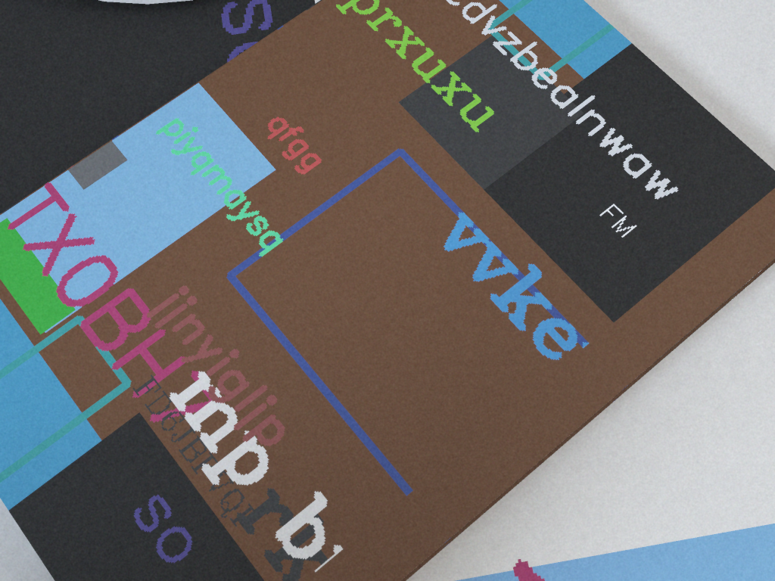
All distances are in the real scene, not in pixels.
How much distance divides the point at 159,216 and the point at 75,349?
3.8 cm

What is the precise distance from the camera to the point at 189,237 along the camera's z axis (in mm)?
229

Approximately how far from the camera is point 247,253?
22.7 cm

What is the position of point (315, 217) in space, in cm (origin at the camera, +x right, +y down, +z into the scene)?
(-1.8, -1.8, 23.0)

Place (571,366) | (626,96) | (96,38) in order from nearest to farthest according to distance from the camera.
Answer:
(571,366)
(626,96)
(96,38)

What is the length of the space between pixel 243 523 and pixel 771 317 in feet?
0.440

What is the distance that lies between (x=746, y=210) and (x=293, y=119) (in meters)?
0.113

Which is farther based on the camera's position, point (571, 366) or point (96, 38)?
point (96, 38)

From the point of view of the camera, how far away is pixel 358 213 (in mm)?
230

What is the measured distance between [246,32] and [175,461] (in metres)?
0.123

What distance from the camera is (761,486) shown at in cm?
21.5

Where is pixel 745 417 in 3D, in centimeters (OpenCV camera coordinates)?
(8.3, 3.0, 22.1)

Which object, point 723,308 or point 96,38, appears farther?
point 96,38

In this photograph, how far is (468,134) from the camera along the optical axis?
238 millimetres

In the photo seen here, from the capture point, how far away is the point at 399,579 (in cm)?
19.8

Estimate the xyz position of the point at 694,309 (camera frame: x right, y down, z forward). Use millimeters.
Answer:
(71, 4, 219)

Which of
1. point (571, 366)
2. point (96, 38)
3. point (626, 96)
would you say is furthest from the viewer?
point (96, 38)

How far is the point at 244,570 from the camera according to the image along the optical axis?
0.655 ft

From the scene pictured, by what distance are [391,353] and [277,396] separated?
0.028 m

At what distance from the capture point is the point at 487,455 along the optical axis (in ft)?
0.681

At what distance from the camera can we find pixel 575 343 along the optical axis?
0.711ft

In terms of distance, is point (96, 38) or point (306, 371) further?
point (96, 38)

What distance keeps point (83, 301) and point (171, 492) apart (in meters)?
0.051
